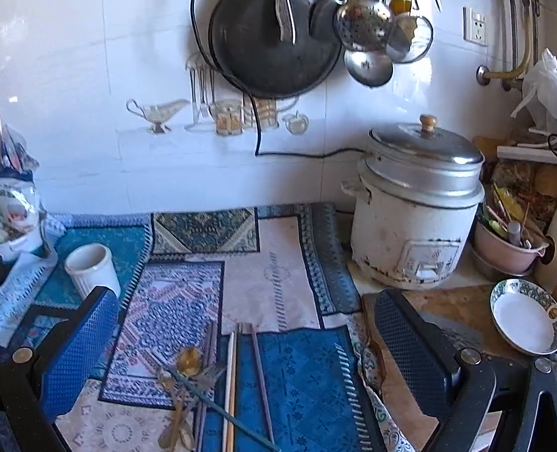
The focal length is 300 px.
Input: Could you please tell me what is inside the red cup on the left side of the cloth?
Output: The cup there is white, not red.
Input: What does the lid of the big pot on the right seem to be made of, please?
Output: It seems to be made of metal, with a knob that looks wooden.
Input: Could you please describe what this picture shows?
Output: A kitchen counter with a patterned cloth holding spoons, chopsticks and a white cup, next to a large lidded pot, with pans and ladles hanging on a tiled wall and two blue gripper fingers in the foreground.
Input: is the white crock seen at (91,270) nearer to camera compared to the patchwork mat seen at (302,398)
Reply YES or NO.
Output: NO
